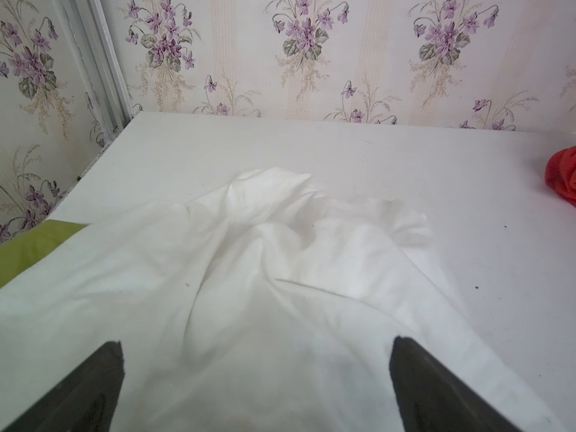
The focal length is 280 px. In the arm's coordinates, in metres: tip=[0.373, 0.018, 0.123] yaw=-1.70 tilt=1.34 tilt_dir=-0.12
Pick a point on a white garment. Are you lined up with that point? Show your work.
White garment: at (254, 274)
Spot straight below the gripper: (260, 400)
Gap right in the picture: about -0.003 m
Gap up in the picture: about 0.070 m
Picture right, in the arm's axes = (cos(yaw), sin(yaw)) = (cos(-1.70), sin(-1.70)) = (-0.129, -0.992)
Picture up, in the arm's axes = (-sin(yaw), cos(yaw)) = (0.992, -0.129)
Move = gap right * picture right + gap up * picture up = -0.003 * (-0.129, -0.992) + 0.070 * (0.992, -0.129) = (0.070, -0.006) m
Target = tip + move = (0.373, 0.018) + (0.070, -0.006) = (0.443, 0.012) m
Distance to move = sqrt(0.070^2 + (-0.006)^2) = 0.070 m
Lined up (within 0.02 m)? 0.070 >= 0.02, so no
